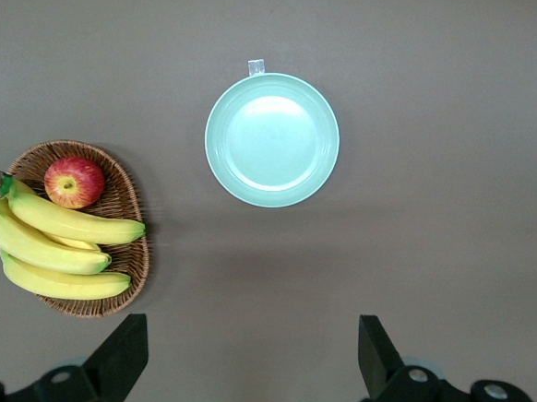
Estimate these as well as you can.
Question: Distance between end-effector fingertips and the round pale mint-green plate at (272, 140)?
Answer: 40 centimetres.

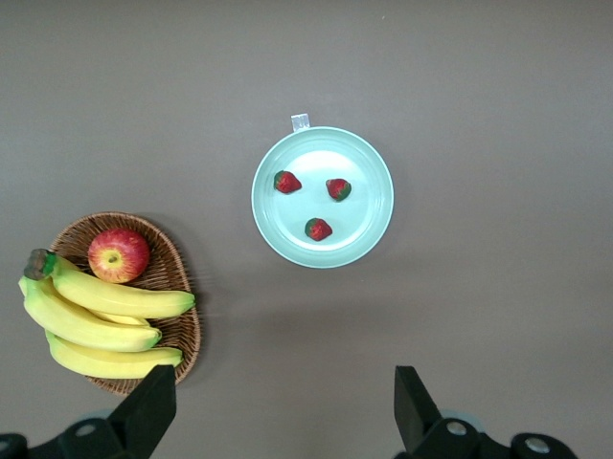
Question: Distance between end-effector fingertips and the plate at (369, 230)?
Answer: 38 centimetres.

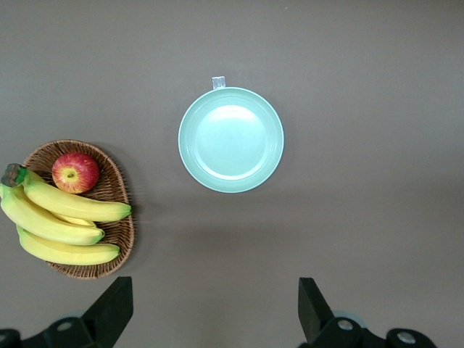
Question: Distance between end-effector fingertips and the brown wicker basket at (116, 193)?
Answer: 44 centimetres.

